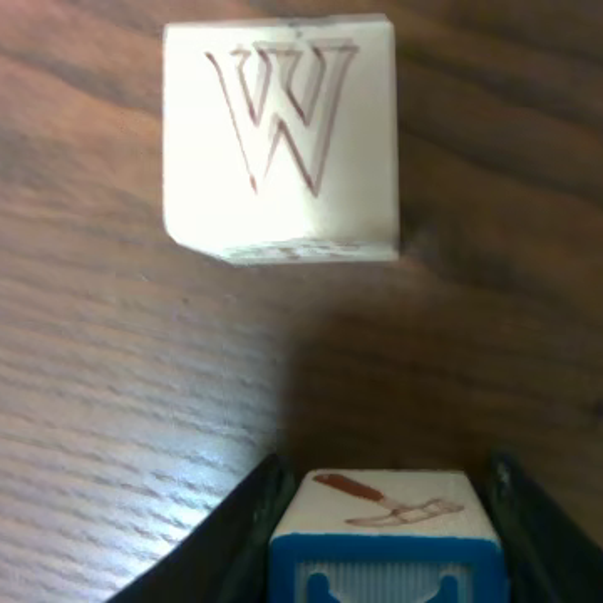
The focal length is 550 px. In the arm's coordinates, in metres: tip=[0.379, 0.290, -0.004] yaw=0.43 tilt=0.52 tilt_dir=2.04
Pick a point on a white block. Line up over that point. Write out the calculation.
White block: at (280, 126)
Going straight down, the gripper lands at: (377, 498)
Gap right in the picture ≈ -0.012 m
Gap up in the picture ≈ 0.055 m
Picture right, in the arm's axes = (cos(yaw), sin(yaw)) = (cos(0.43), sin(0.43)) = (0.909, 0.417)
Picture up, in the arm's axes = (-sin(yaw), cos(yaw)) = (-0.417, 0.909)
Move = gap right × picture right + gap up × picture up = -0.012 × (0.909, 0.417) + 0.055 × (-0.417, 0.909) = (-0.034, 0.045) m
Target = tip + move = (0.379, 0.290) + (-0.034, 0.045) = (0.345, 0.335) m
Length of the move = √((-0.034)² + 0.045²) = 0.056 m
Lined up to begin with (within 0.02 m)? 0.056 ≥ 0.02, so no
